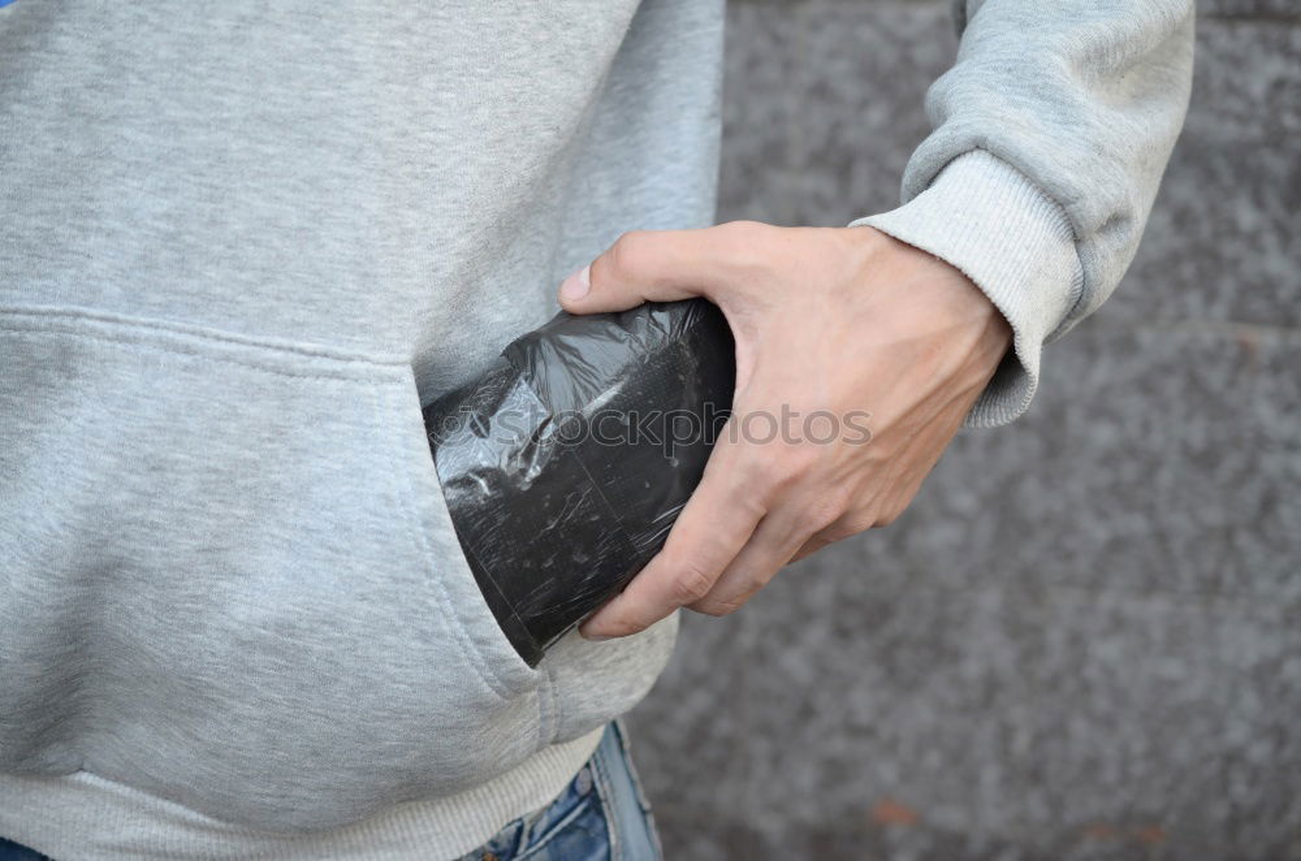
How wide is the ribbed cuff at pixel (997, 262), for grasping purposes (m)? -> Around 0.088 metres.
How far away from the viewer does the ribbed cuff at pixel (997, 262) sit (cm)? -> Around 49.2 centimetres.
